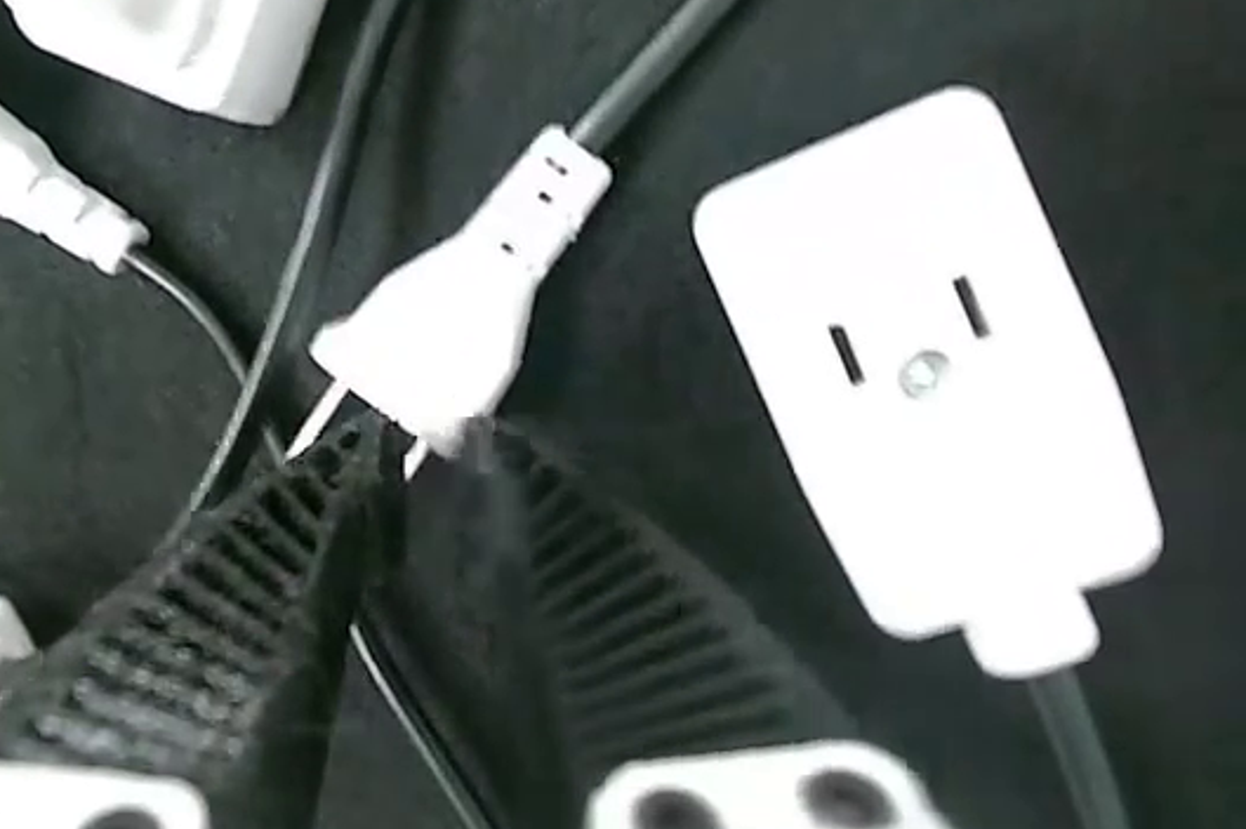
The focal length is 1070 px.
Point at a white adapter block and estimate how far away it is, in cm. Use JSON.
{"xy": [886, 264], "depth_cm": 10.2}
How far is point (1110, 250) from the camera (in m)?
0.113
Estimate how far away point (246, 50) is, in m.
0.122
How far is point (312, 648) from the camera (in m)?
0.097
